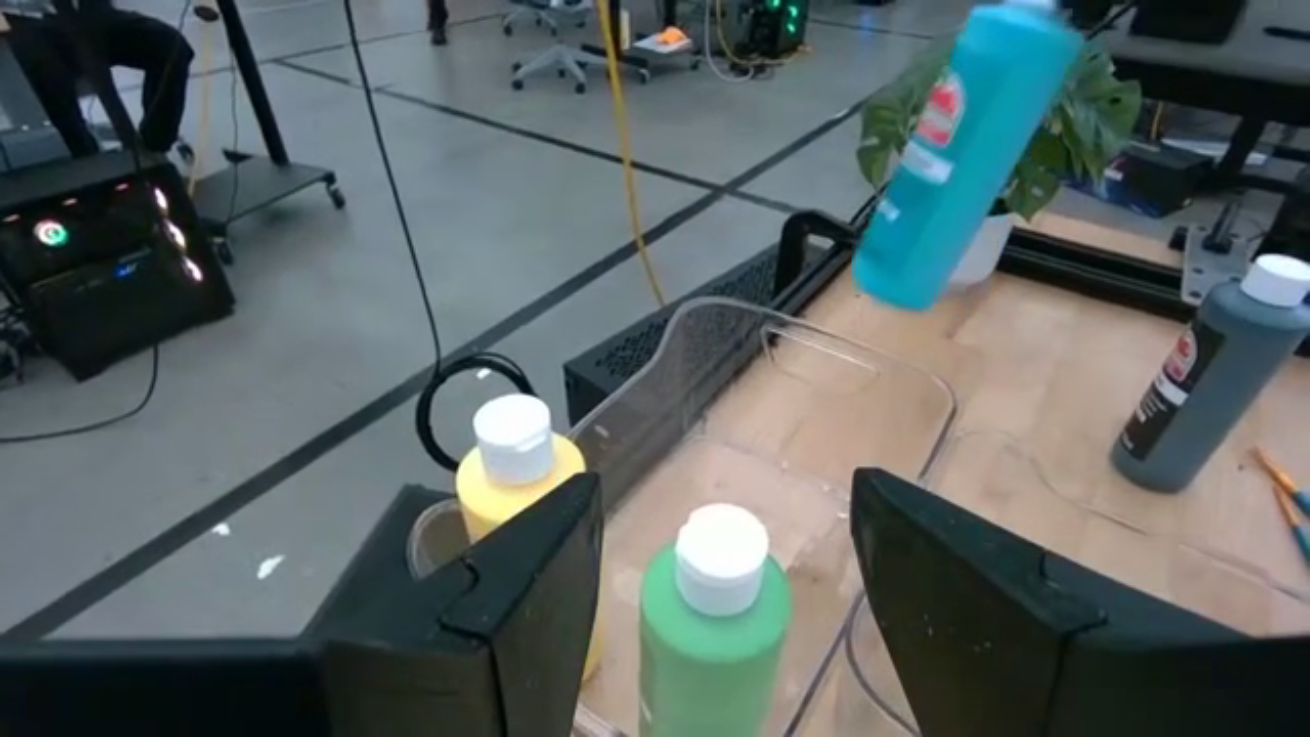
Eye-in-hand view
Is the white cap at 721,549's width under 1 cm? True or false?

False.

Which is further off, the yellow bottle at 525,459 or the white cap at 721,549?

The yellow bottle.

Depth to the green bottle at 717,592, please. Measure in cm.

19.3 cm.

